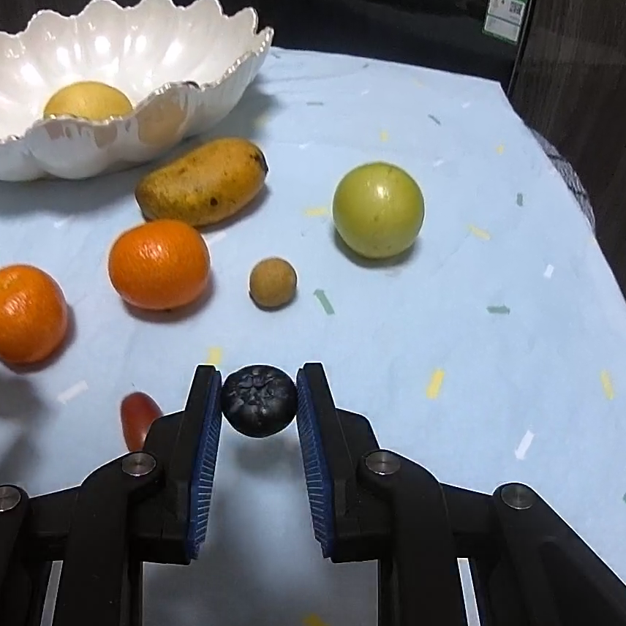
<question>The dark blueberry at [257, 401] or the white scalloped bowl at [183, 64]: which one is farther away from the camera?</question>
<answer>The white scalloped bowl</answer>
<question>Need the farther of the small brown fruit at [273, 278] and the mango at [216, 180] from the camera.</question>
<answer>The mango</answer>
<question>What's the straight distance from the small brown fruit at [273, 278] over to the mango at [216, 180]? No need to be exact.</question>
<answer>0.07 m</answer>
